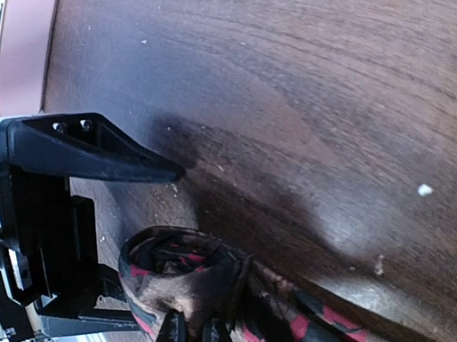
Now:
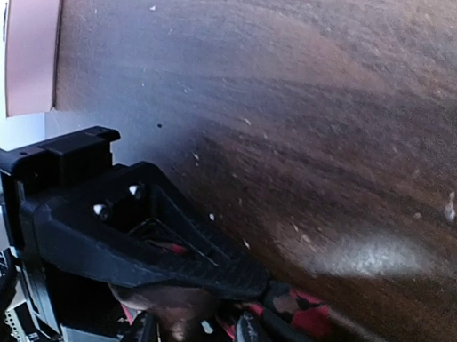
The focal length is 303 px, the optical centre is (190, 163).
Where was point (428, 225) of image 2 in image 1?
[360, 277]
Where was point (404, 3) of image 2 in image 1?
[364, 90]
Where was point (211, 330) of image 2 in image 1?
moved
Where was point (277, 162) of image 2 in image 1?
[243, 207]
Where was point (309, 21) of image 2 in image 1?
[281, 91]
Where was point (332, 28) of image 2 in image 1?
[300, 102]
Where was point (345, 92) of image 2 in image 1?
[303, 160]
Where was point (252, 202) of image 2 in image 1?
[220, 236]
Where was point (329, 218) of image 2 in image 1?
[282, 260]
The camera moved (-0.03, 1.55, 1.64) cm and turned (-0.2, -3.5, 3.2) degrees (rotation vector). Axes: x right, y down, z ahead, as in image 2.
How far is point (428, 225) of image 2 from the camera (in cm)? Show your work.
In image 1: (360, 277)
Lens distortion: too large to triangulate
Depth: about 5.5 cm
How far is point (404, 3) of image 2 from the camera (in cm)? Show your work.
In image 1: (364, 90)
Lens distortion: too large to triangulate
Depth: about 5.2 cm
